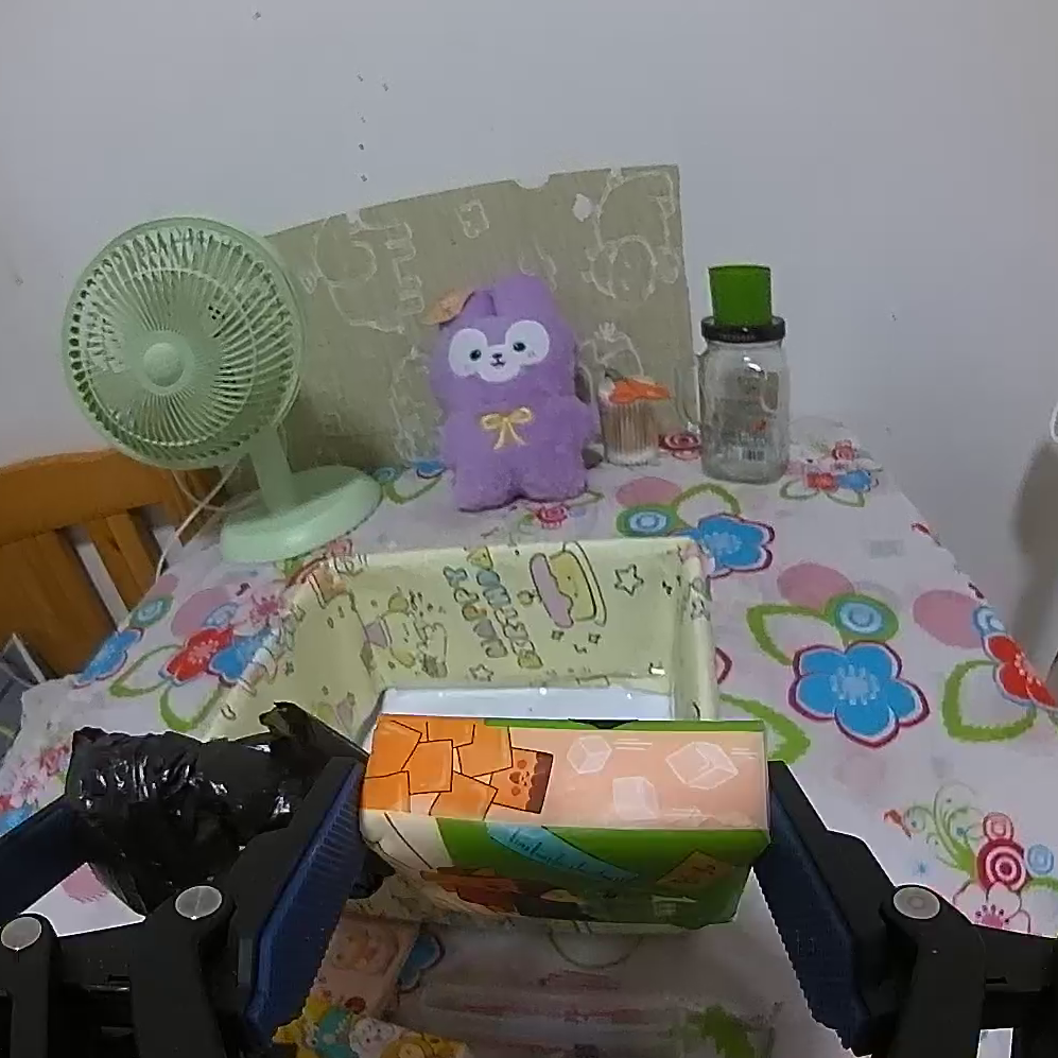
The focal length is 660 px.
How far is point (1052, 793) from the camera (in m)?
0.248
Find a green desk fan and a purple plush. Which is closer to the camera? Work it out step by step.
Green desk fan: at (181, 333), depth ≈ 39.6 cm
Purple plush: at (518, 429), depth ≈ 53.7 cm
Comparison: 39.6 < 53.7
Closer to the camera: green desk fan
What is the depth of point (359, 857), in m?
0.106
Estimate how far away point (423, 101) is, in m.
0.476
